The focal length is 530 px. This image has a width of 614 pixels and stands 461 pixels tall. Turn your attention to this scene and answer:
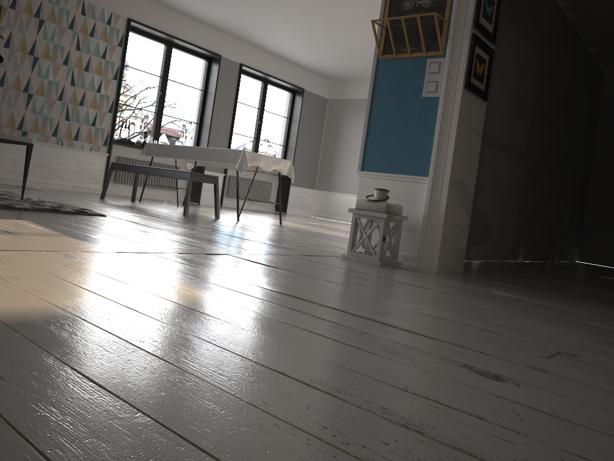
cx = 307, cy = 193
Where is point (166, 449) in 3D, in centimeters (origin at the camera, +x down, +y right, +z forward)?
(32, -18, 66)

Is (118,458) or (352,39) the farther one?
(352,39)

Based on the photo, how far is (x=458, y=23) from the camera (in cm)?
340

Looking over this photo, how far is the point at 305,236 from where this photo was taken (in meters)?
4.92

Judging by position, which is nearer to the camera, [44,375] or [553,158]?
[44,375]

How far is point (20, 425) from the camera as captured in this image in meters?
0.67

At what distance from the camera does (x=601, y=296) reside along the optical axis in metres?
3.39

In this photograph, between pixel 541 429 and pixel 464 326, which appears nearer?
pixel 541 429

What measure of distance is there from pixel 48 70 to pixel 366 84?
6245mm

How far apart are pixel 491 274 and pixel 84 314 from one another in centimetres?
321

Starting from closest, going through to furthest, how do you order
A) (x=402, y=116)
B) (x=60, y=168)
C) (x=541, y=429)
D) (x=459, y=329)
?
1. (x=541, y=429)
2. (x=459, y=329)
3. (x=402, y=116)
4. (x=60, y=168)

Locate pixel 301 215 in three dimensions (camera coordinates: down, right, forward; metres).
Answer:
(0.45, -0.12, 11.37)

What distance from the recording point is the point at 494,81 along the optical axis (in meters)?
4.90

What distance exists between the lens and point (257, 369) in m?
1.02

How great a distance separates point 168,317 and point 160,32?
775 centimetres

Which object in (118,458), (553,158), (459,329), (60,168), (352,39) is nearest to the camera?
(118,458)

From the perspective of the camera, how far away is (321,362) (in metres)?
1.12

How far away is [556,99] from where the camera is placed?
6447 millimetres

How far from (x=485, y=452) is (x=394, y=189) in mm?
2869

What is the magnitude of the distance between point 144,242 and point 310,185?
8.89 meters

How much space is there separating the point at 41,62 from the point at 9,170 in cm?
148

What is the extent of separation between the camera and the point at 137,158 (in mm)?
8540

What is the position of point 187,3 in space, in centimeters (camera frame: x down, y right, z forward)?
(-285, -178, 793)
